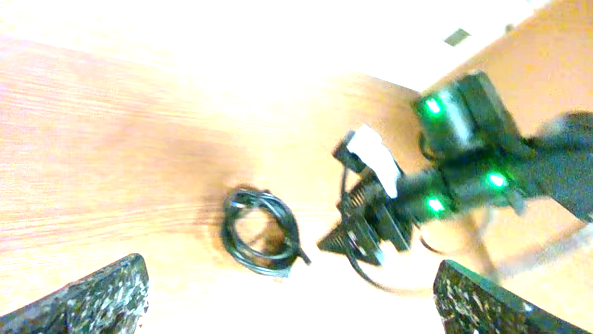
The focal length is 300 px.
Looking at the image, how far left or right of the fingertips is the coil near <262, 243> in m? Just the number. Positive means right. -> -0.054
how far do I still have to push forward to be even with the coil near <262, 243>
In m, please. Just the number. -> 0.297
